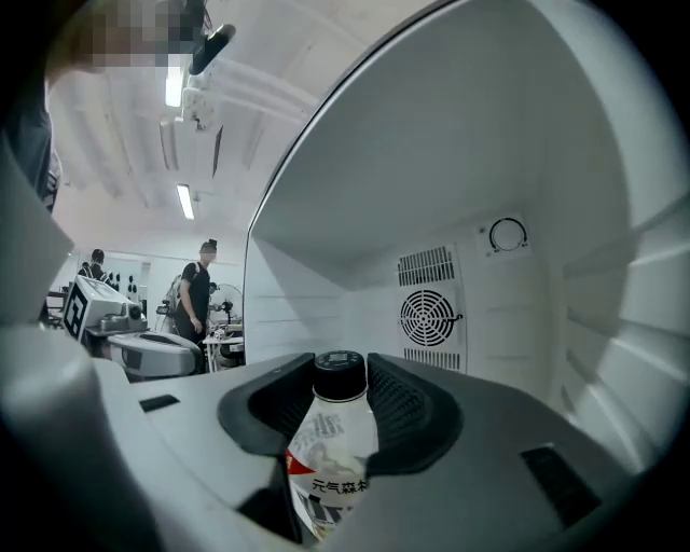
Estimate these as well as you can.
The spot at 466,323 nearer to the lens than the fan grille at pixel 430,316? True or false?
True
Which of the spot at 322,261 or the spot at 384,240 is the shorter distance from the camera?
The spot at 384,240
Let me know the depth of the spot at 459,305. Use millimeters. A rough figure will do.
189 mm
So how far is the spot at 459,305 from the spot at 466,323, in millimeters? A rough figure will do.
26 mm
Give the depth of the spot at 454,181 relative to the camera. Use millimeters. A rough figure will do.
125 mm
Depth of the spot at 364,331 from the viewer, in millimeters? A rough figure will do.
318 mm
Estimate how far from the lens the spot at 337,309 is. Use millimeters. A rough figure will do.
339 mm
